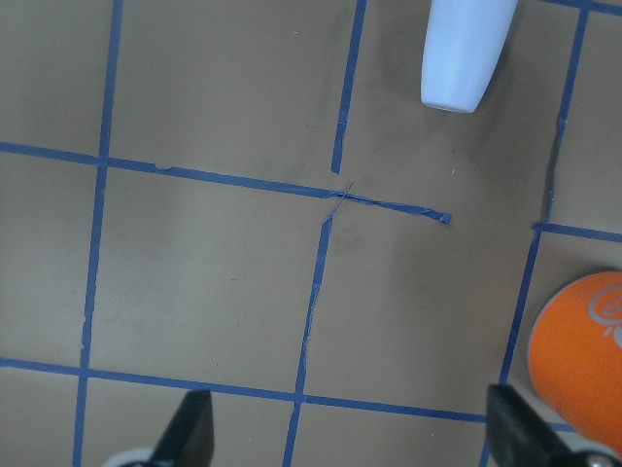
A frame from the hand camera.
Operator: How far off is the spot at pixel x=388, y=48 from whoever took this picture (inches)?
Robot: approx. 18.6 inches
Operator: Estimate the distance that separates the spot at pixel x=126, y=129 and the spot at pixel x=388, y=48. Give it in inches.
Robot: approx. 11.3 inches
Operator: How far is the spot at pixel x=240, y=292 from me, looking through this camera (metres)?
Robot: approx. 0.502 metres
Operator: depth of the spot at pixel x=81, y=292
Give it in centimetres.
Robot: approx. 49.3 centimetres
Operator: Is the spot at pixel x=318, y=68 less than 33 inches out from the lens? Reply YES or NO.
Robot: YES
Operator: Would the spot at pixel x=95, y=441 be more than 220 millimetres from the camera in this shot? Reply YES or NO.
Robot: YES
